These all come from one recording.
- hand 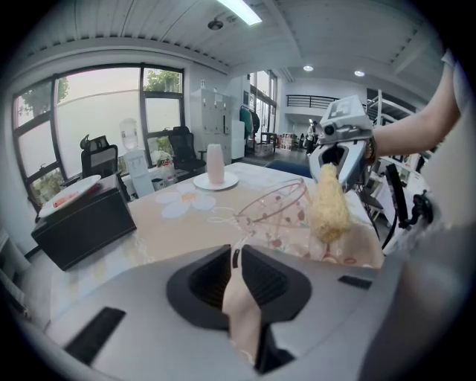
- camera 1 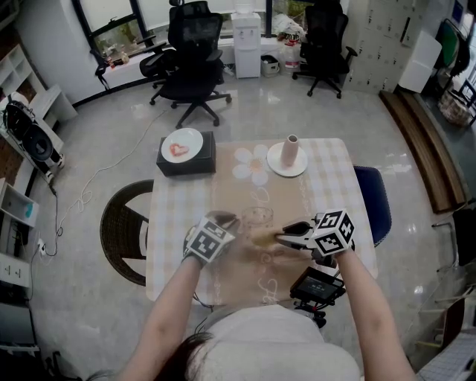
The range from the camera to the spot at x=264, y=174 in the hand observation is 0.46 m.
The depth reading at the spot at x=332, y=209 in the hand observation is 0.08 m.
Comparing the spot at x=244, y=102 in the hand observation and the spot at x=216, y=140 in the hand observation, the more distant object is the spot at x=244, y=102 in the hand observation.
